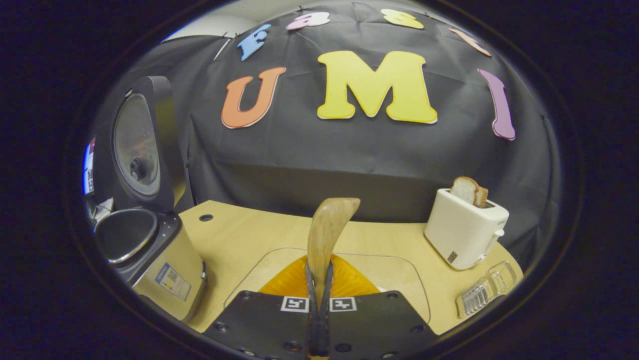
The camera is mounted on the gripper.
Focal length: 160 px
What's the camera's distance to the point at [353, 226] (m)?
0.49 m.
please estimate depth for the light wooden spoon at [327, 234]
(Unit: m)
0.11 m.
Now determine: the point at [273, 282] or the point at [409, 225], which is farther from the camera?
The point at [409, 225].
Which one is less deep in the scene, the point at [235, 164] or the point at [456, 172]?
The point at [456, 172].
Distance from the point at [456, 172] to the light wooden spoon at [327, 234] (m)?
0.47 m.
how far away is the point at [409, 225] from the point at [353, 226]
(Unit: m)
0.19 m.
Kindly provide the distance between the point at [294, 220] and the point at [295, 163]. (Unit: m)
0.21 m.
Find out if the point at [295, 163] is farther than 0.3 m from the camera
Yes.
